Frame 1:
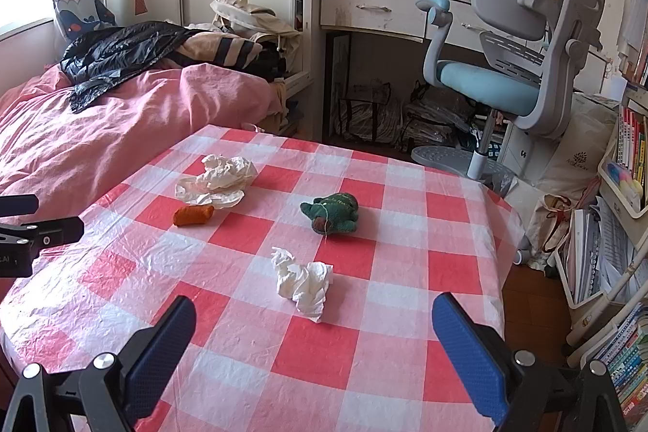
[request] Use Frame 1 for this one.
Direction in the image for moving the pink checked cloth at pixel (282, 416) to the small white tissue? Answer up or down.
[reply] up
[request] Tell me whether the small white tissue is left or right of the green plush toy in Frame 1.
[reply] left
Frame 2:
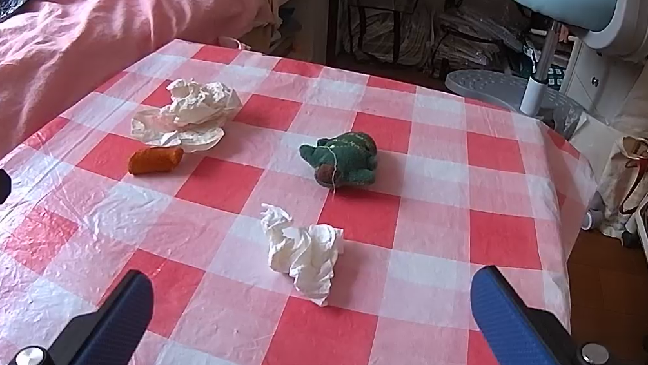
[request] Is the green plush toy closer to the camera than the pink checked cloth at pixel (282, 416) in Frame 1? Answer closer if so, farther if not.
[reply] farther
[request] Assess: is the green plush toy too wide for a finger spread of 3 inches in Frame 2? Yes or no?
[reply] no
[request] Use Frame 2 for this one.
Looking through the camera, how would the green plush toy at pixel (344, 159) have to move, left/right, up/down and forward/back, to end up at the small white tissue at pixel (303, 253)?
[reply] 1.2 inches to the left, 2.3 inches down and 2.5 inches back
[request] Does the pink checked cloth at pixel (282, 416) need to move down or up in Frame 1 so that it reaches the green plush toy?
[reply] up
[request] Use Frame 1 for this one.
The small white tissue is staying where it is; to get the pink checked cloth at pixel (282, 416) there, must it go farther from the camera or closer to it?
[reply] farther
